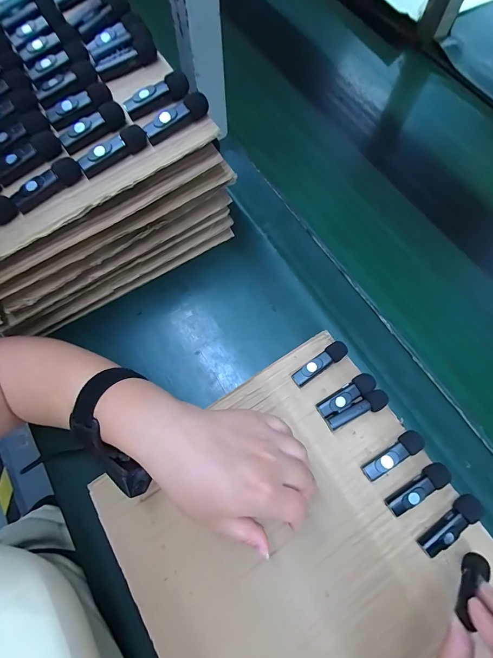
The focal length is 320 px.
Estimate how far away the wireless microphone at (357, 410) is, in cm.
31.7
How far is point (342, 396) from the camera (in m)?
0.314
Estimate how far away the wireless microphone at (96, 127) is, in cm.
29.5
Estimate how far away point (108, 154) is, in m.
0.278
